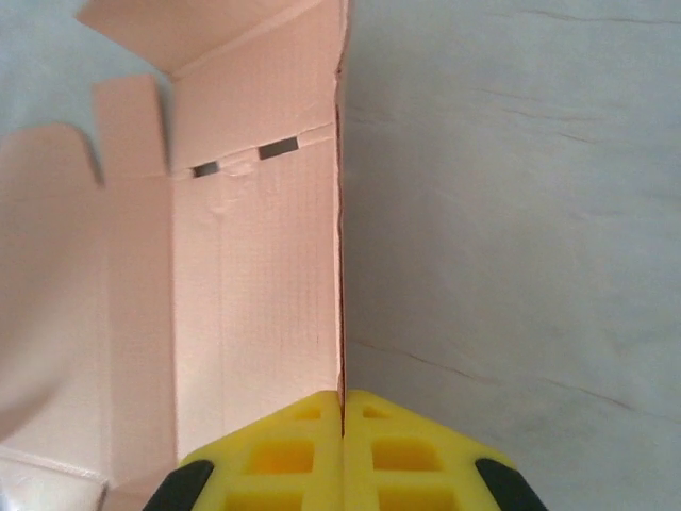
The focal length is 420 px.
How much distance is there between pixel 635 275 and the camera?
0.123m

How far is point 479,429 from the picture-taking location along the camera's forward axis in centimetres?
14.0

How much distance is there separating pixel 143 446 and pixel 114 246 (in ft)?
0.304

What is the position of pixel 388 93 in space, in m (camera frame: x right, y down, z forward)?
(0.019, -0.060, 0.151)

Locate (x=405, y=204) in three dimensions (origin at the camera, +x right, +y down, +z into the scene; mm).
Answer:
(25, -19, 149)

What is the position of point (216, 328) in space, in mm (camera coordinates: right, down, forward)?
(-48, 29, 169)

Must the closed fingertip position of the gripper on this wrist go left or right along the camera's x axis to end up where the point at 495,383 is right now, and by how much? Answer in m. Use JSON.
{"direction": "right", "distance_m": 0.051}

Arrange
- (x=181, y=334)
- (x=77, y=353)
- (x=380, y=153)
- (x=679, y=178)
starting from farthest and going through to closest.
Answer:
(x=77, y=353), (x=181, y=334), (x=380, y=153), (x=679, y=178)

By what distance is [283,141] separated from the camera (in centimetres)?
15.1

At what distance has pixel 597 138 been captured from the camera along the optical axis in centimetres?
12.7

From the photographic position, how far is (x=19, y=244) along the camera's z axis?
0.737ft

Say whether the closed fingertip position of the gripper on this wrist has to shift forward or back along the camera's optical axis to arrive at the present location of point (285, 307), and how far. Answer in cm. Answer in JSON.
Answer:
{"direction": "forward", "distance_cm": 5.9}

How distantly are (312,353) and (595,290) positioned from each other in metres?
0.093

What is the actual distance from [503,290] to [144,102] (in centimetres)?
16.9

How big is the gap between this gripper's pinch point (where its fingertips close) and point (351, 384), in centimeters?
6.5

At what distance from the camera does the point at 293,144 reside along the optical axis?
0.149m

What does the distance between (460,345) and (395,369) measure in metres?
0.025

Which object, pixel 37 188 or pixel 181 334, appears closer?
pixel 181 334

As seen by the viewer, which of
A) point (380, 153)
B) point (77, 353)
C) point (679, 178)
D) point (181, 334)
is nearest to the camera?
point (679, 178)

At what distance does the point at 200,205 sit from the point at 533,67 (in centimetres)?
13.3

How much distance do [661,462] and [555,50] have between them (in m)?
0.128

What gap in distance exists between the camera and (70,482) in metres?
0.205

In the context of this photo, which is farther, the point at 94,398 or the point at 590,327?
the point at 94,398

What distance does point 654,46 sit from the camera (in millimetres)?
122

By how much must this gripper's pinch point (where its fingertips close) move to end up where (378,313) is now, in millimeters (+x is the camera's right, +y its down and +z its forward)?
(14, -14, 60)

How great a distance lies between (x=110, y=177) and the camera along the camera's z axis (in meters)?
0.198

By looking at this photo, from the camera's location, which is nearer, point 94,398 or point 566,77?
point 566,77
